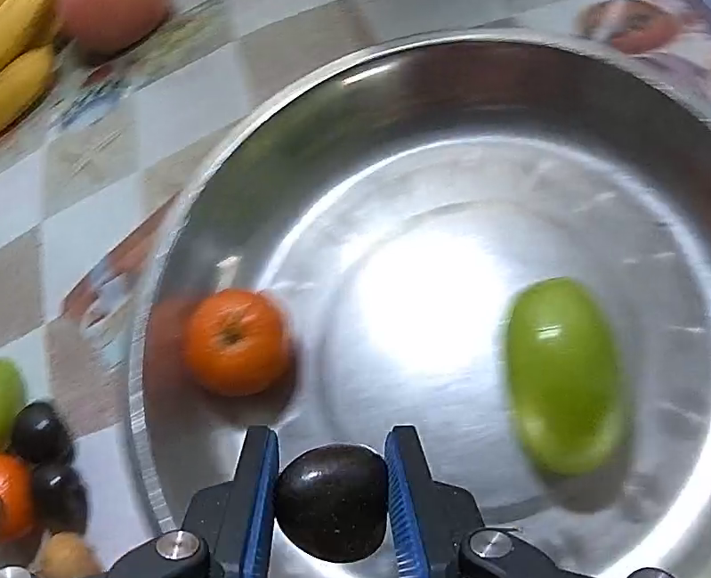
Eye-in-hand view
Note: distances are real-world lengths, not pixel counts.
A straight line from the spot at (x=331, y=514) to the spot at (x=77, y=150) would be 0.262m long.
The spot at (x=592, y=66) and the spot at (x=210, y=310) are 0.164m apart.
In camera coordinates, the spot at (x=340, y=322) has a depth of 0.199m.
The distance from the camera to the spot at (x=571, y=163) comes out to 0.196m.
